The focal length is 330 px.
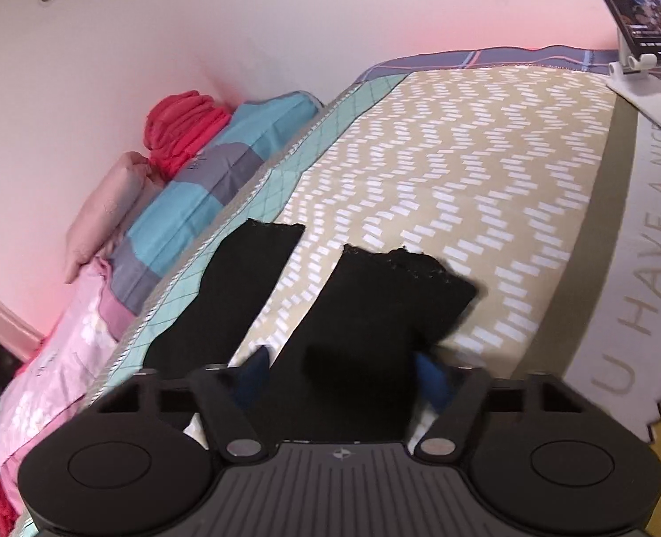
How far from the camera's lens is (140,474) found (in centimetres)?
4.3

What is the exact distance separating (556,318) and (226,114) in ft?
4.422

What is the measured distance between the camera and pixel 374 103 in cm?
37.4

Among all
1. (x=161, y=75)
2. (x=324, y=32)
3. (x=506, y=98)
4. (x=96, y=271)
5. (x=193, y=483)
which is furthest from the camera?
(x=161, y=75)

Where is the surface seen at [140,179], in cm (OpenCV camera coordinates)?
(-65.3, -30.4, 96.4)

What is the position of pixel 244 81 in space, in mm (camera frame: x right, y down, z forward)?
(-318, -684, 1035)

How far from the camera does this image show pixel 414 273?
18.7 cm

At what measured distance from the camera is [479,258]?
0.563 ft

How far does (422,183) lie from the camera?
0.238 m

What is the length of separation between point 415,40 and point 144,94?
1.131 m

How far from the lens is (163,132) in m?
1.072

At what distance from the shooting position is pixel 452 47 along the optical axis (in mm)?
471

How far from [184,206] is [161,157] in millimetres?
472

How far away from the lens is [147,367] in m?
0.294

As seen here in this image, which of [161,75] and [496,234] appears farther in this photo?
[161,75]

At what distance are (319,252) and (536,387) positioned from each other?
20.1cm

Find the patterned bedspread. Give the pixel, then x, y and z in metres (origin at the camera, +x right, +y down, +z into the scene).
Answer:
(487,170), at (0.111, -0.070, 0.209)
